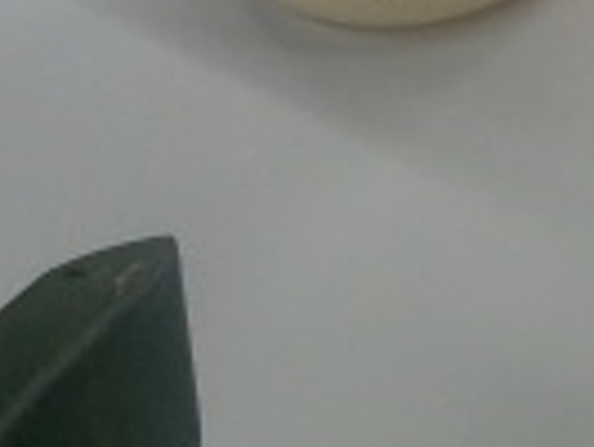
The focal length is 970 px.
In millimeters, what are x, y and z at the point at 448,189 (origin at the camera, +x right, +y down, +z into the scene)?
(33, -7, 207)

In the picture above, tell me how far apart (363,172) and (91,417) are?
139mm

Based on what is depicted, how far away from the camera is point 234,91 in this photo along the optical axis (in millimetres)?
240

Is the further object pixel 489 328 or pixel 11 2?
pixel 11 2

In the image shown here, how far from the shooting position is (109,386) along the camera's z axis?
0.085 meters

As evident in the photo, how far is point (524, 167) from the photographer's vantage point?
0.206m

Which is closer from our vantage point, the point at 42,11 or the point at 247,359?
the point at 247,359

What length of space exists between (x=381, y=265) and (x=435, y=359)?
0.084 feet

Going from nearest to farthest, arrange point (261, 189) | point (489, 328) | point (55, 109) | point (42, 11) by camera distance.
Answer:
point (489, 328) → point (261, 189) → point (55, 109) → point (42, 11)

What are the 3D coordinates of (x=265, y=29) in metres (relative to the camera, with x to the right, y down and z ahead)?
(-0.006, -0.048, 0.251)

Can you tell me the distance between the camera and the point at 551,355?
0.177 metres

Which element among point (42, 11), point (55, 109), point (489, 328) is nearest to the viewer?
point (489, 328)

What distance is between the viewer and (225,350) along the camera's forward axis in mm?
196

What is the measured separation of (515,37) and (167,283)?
157mm

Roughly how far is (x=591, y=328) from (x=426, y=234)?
0.134ft

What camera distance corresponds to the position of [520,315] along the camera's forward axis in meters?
0.184

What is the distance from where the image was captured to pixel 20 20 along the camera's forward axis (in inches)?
10.80

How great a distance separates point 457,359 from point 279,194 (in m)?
0.059

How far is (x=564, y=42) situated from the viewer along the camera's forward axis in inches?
8.85

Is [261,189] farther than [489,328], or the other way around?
[261,189]

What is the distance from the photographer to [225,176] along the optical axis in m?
0.224

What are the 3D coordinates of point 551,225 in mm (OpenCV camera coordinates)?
(52, 0, 195)

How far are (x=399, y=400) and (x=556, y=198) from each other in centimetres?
5.5
